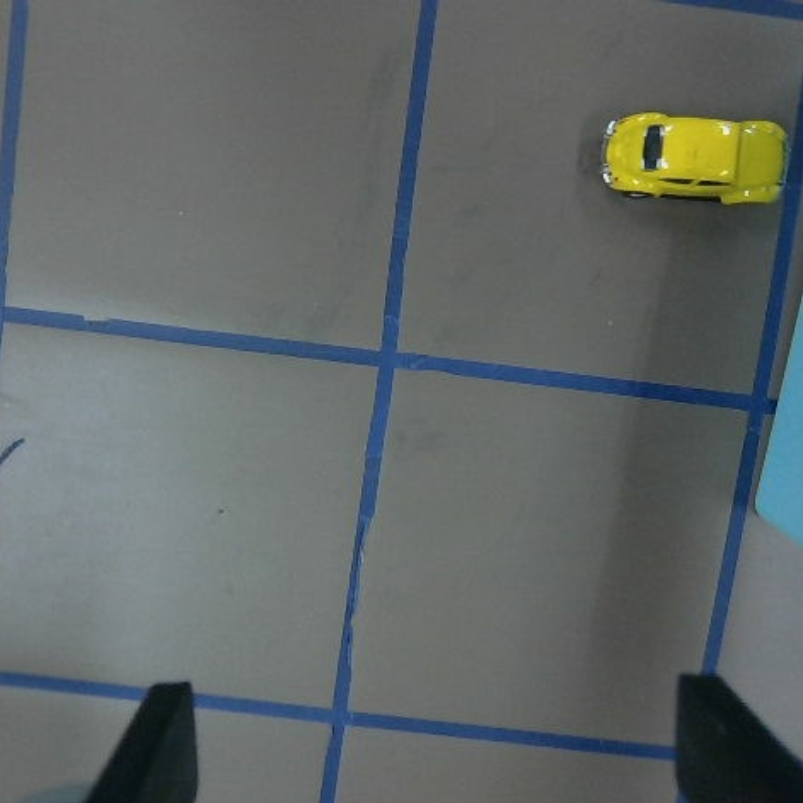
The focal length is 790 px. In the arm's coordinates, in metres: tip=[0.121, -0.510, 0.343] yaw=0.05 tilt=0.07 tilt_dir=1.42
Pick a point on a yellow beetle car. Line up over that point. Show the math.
Yellow beetle car: at (658, 154)
Spot straight below the gripper: (385, 477)
Error right in the picture ≈ 0.164 m
Error up in the picture ≈ 0.191 m
Picture right, in the arm's axes = (cos(yaw), sin(yaw)) = (cos(0.05), sin(0.05)) = (0.999, 0.050)
Picture up, in the arm's axes = (-sin(yaw), cos(yaw)) = (-0.050, 0.999)
Move = error right × picture right + error up × picture up = 0.164 × (0.999, 0.050) + 0.191 × (-0.050, 0.999) = (0.154, 0.199) m
Target = tip + move = (0.121, -0.510) + (0.154, 0.199) = (0.275, -0.311) m
Distance to move = √(0.154² + 0.199²) = 0.252 m
Lined up before moving (within 0.02 m)? 0.252 ≥ 0.02, so no
